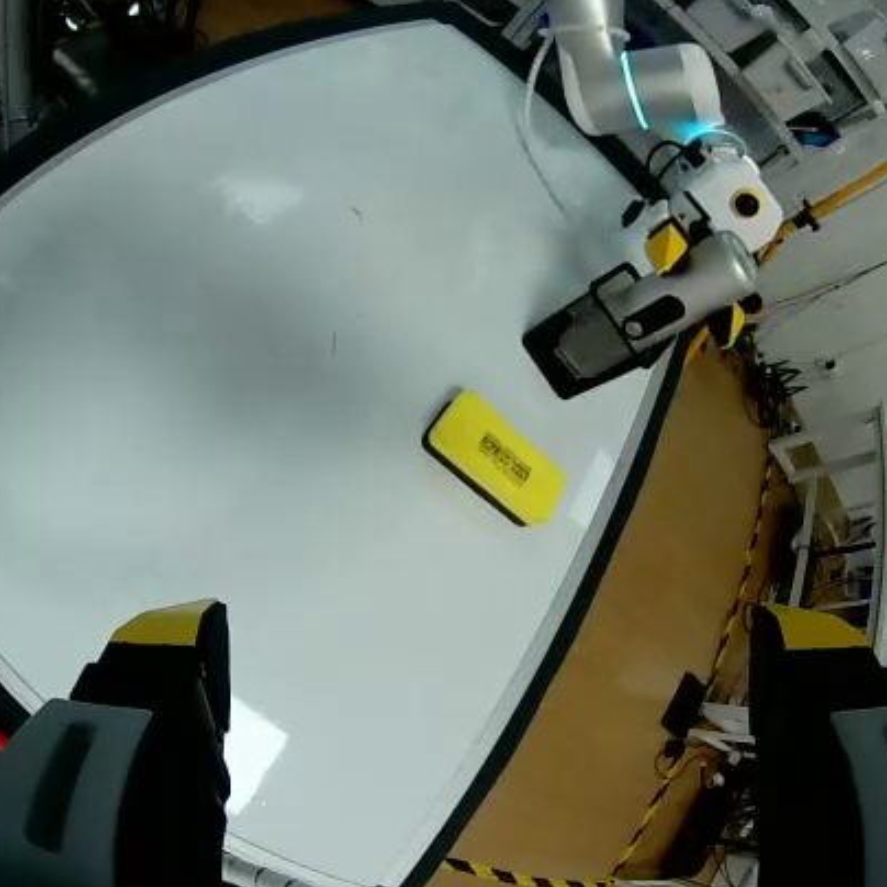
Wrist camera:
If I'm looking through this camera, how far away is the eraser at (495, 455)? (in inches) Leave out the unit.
13.2
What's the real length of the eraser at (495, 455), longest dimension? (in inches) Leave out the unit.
4.5
